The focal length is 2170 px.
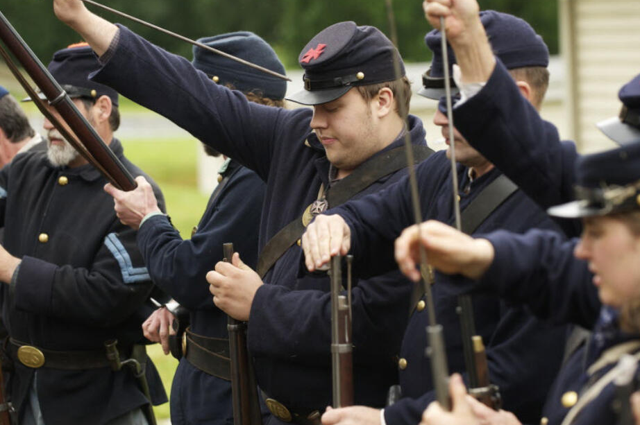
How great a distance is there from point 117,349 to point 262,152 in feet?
5.11

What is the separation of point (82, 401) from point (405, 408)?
325 centimetres

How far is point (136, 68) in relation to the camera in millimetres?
7843

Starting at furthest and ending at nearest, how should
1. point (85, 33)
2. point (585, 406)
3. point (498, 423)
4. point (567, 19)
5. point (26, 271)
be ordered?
point (567, 19)
point (26, 271)
point (85, 33)
point (498, 423)
point (585, 406)

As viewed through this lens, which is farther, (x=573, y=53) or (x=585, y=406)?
(x=573, y=53)

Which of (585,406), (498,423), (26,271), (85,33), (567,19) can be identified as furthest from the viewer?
(567,19)

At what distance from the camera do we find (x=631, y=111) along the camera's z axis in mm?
5975

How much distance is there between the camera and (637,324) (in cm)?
459

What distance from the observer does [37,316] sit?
957 centimetres

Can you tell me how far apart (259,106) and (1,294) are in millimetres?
2058

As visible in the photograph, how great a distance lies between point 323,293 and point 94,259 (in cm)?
239

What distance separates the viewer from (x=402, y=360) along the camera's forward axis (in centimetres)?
674

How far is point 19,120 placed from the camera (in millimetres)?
11428

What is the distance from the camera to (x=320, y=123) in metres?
7.67

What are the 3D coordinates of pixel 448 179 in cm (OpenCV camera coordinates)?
(41, -10, 696)

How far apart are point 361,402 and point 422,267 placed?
1.16 m

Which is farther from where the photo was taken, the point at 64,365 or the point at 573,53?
the point at 573,53

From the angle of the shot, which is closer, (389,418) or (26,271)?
(389,418)

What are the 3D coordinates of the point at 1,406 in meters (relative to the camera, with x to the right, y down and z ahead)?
(-1.40, 0.86, 9.59)

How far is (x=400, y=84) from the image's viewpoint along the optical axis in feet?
18.3

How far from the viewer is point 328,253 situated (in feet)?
21.2

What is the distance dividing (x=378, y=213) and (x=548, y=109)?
947 inches

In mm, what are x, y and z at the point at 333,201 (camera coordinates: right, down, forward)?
(48, -39, 7723)
